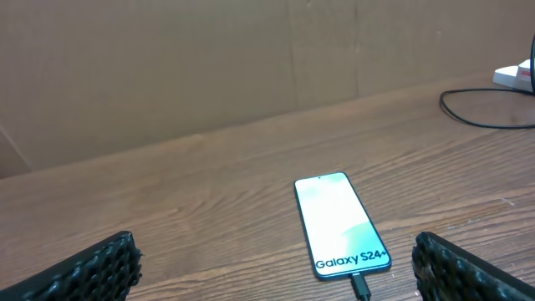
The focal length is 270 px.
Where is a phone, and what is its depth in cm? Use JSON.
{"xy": [348, 251], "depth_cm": 27.8}
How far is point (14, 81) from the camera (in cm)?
55.6
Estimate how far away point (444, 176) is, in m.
0.362
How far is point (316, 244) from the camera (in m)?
0.293
